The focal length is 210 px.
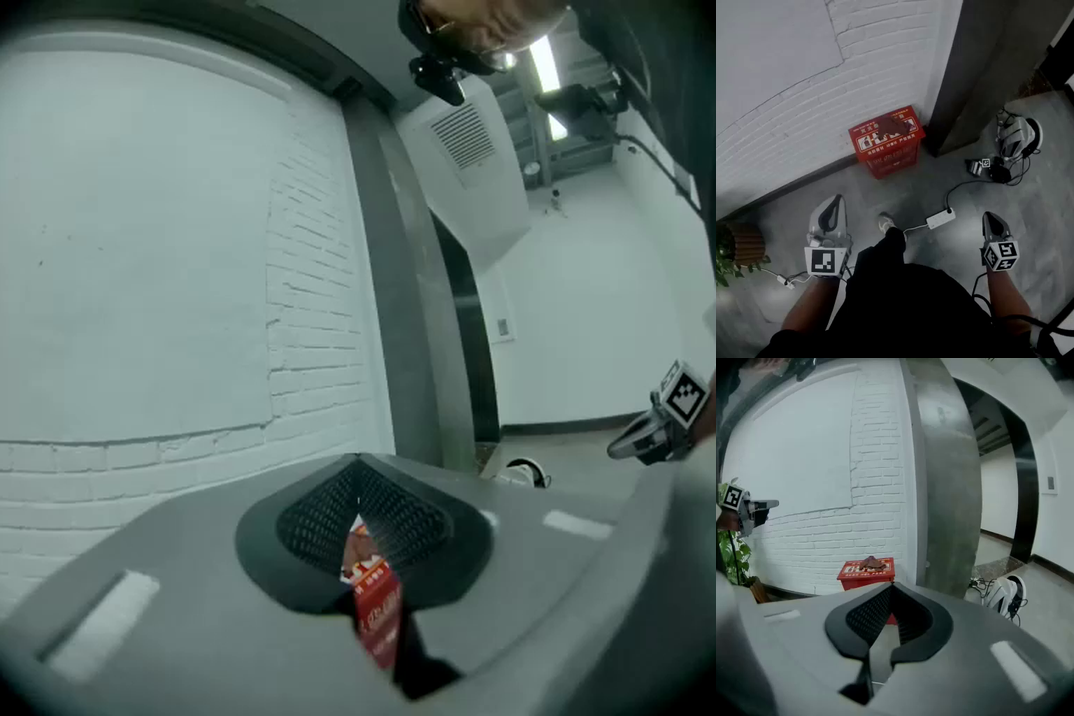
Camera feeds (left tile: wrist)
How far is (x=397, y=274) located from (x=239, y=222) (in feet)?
1.834

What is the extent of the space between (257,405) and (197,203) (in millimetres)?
531

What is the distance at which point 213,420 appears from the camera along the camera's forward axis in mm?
386

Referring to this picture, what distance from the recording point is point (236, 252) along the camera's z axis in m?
0.458

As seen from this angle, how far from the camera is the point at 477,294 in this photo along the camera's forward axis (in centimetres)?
287.1

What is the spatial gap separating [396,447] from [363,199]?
1.116 meters

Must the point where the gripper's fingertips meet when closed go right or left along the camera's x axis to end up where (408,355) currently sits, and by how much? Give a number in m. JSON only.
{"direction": "right", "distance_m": 0.165}

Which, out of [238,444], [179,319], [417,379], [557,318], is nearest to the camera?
[179,319]

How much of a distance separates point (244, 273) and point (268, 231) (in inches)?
6.47

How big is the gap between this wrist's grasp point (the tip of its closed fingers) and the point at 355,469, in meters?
0.018

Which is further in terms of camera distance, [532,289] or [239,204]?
[532,289]

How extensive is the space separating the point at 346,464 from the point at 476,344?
309.5cm

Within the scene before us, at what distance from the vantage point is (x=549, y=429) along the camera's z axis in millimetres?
2341

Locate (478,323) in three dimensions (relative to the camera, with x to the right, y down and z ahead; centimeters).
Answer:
(175.9, -50.1, 279.0)

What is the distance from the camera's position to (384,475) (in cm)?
8.4

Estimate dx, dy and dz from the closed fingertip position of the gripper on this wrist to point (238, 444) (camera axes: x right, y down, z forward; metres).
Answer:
(-0.277, 0.137, 0.306)

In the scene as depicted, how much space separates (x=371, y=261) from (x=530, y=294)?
2964 millimetres

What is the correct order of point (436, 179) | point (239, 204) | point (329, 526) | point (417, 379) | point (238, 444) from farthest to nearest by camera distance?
point (436, 179), point (417, 379), point (239, 204), point (238, 444), point (329, 526)

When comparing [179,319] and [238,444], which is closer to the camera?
[179,319]

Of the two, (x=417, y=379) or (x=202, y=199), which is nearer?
(x=202, y=199)

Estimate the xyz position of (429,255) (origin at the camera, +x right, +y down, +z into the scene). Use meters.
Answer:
(0.326, -0.471, 0.876)

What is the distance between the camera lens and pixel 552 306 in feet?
7.469

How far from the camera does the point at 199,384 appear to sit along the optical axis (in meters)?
0.377

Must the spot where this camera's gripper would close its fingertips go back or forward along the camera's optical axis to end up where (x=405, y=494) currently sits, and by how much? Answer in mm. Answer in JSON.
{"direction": "back", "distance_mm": 38}

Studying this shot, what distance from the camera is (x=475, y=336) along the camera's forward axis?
2.701 metres

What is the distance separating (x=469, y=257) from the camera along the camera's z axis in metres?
2.951

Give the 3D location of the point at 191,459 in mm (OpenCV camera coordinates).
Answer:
(-335, 204, 342)
